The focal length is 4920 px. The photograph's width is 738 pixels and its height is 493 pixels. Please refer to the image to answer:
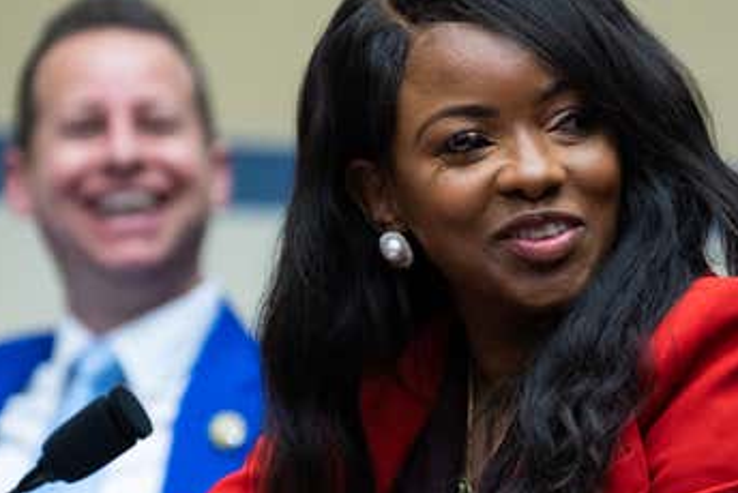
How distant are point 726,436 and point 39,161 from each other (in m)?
3.59

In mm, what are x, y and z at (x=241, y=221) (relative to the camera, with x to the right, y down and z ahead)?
(-219, -42, 8422)

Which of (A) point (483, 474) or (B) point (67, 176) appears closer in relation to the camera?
(A) point (483, 474)

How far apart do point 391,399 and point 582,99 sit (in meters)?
0.54

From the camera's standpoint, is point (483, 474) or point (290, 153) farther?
point (290, 153)

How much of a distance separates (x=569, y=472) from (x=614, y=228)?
379mm

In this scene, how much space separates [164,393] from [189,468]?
354 millimetres

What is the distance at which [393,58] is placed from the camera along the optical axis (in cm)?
471

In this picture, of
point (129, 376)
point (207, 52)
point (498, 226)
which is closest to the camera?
point (498, 226)

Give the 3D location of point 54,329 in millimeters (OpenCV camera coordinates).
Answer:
(-502, 132, 7859)

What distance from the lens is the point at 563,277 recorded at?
4556 millimetres

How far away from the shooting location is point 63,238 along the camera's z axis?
7642mm

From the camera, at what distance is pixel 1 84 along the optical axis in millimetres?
8571

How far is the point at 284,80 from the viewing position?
28.0ft

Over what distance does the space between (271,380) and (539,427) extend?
647 mm

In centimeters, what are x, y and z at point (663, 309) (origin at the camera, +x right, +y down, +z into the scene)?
(27, 6, 444)

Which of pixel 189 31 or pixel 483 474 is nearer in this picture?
pixel 483 474

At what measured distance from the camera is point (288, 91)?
8520mm

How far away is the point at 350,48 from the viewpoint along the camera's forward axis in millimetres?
4812

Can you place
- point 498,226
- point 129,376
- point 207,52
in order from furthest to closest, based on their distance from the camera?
point 207,52 > point 129,376 > point 498,226

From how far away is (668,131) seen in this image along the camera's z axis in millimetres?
4567

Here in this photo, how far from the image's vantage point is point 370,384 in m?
4.94

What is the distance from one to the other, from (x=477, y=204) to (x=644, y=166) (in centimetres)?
16
